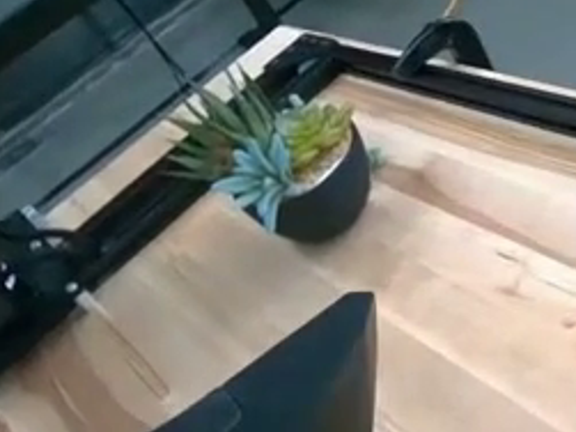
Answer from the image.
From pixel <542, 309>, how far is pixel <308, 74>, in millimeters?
Somewhere around 395 millimeters.
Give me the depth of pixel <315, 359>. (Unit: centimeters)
Maybe 8.2 centimeters.
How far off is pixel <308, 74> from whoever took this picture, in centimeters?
The camera is 73.7 centimeters from pixel <308, 74>.
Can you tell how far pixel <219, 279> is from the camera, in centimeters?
It's about 60.2 centimeters away.
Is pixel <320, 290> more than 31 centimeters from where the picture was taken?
yes
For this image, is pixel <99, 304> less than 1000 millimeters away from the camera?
yes
